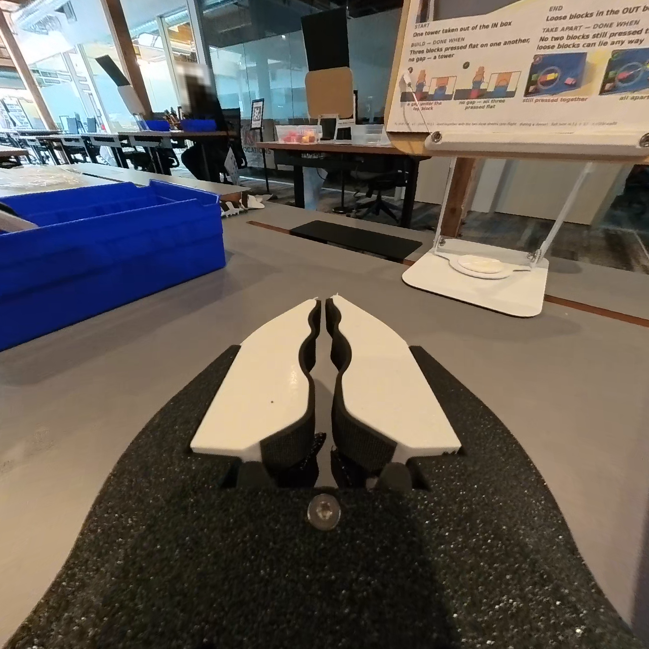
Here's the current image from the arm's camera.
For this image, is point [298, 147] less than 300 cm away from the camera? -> Yes
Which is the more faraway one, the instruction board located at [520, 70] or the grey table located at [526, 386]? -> The instruction board is the farther one.
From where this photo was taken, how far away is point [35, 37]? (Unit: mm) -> It's 4725 mm away.
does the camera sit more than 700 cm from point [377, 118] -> No
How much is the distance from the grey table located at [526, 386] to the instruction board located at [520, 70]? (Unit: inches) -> It's about 13.0 in.
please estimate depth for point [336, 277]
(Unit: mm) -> Its depth is about 394 mm.
